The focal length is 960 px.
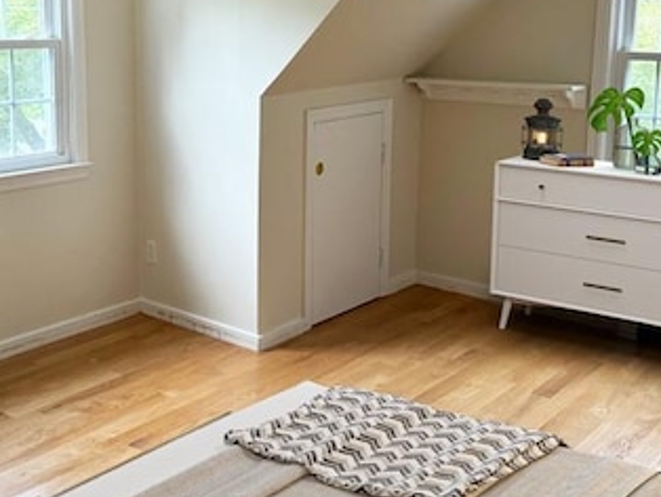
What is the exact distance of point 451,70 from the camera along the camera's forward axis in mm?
5217

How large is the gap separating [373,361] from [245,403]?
751 millimetres

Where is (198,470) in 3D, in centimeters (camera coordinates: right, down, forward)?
(-31, 52, 229)

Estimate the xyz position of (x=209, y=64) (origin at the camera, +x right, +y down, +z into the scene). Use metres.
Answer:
(-0.56, -0.85, 4.38)

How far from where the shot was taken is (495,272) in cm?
484

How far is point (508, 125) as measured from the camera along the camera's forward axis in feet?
16.8

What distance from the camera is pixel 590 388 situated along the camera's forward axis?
421 centimetres

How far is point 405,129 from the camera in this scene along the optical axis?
208 inches

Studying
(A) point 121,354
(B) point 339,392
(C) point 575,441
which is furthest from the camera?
(A) point 121,354

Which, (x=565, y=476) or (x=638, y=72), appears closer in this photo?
(x=565, y=476)

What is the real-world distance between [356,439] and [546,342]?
2495mm

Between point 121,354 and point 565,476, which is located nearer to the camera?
point 565,476

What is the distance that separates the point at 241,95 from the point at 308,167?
53cm

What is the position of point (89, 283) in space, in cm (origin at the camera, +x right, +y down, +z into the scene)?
(-118, 17, 466)

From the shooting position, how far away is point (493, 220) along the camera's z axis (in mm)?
4873

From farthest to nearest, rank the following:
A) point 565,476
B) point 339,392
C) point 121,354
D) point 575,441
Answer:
1. point 121,354
2. point 575,441
3. point 339,392
4. point 565,476

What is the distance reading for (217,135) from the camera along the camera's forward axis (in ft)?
14.6

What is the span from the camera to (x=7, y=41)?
409 centimetres

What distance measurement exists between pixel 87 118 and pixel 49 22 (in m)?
0.49

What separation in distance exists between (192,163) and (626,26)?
2.20m

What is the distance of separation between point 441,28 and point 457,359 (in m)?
1.67

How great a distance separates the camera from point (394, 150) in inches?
206

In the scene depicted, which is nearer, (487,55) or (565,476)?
(565,476)
